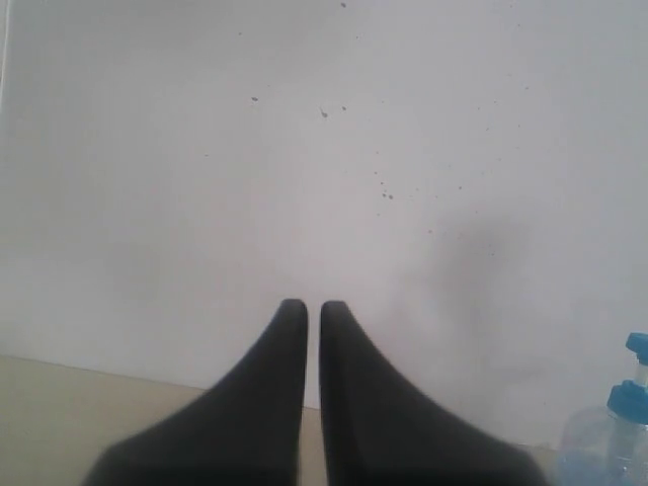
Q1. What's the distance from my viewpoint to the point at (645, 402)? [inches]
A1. Estimated at 13 in.

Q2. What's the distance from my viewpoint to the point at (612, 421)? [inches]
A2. Estimated at 13 in.

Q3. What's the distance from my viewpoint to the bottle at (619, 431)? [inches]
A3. Estimated at 13 in.

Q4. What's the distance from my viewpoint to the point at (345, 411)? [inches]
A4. Estimated at 3 in.

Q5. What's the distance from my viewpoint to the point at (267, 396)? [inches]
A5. Estimated at 3 in.

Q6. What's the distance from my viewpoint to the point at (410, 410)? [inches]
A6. Estimated at 3 in.

